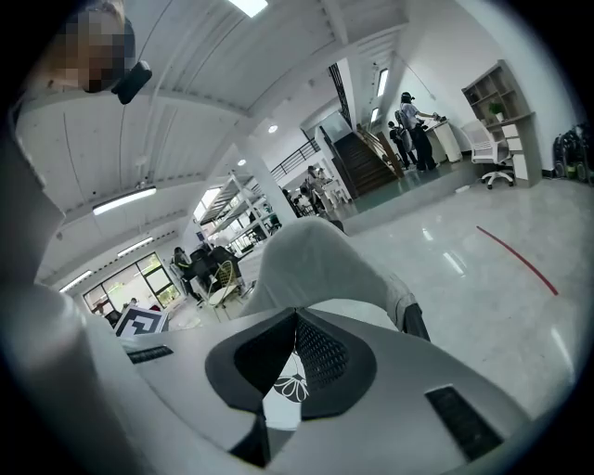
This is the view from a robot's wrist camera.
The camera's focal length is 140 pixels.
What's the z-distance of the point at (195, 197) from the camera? about 341.4 centimeters
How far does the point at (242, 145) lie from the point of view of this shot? about 222.7 centimeters
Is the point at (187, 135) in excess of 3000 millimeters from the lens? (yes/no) no
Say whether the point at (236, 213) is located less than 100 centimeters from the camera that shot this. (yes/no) no
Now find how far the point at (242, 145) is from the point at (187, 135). about 97.2 centimeters
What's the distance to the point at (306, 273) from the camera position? about 40.6 centimeters
